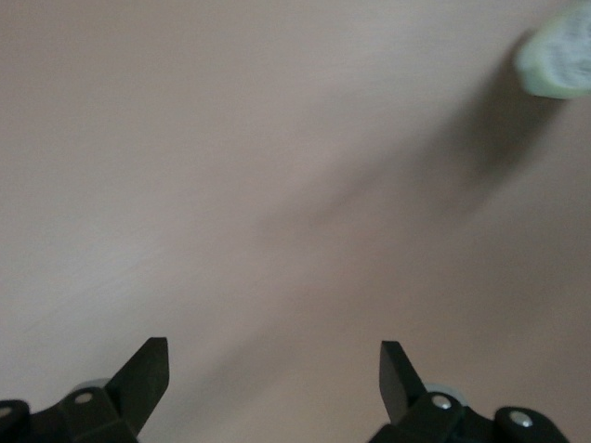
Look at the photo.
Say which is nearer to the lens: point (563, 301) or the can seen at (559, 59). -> The closer one is the can seen at (559, 59).
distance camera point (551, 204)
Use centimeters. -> Approximately 33 centimeters.
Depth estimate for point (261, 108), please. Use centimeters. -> Roughly 30 centimeters.
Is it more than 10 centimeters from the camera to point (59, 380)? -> Yep
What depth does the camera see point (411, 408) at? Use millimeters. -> 94 millimeters or so.
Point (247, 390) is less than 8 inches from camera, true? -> Nope
